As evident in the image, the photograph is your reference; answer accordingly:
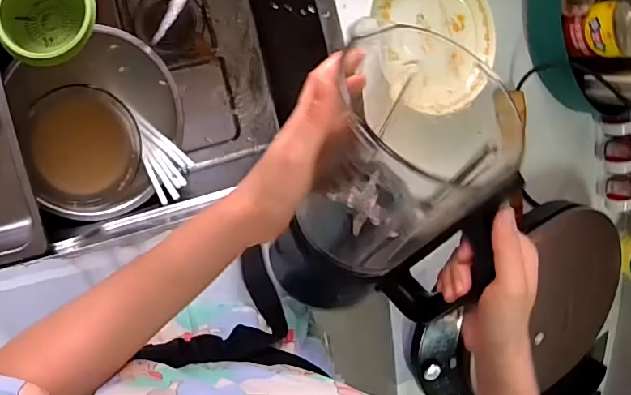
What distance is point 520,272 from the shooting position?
13.31 inches

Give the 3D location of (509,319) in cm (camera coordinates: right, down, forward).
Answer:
(14.7, 9.1, 34.6)

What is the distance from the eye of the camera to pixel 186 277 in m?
0.34

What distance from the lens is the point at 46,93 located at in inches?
22.90

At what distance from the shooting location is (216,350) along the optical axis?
42.7 centimetres

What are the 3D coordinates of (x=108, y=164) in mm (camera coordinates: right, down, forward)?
(-273, -43, 619)

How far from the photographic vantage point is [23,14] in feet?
1.71

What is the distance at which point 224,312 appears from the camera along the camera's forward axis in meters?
0.50

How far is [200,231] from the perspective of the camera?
0.34 m

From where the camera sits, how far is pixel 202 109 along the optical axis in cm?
74.6

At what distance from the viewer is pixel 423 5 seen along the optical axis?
2.021ft
